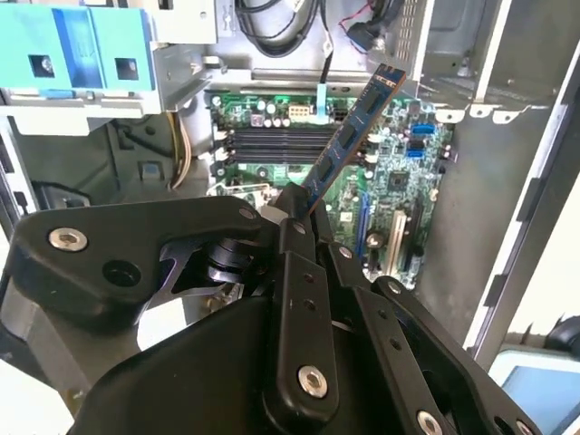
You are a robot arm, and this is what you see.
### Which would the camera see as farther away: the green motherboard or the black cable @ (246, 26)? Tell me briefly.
My answer is the green motherboard.

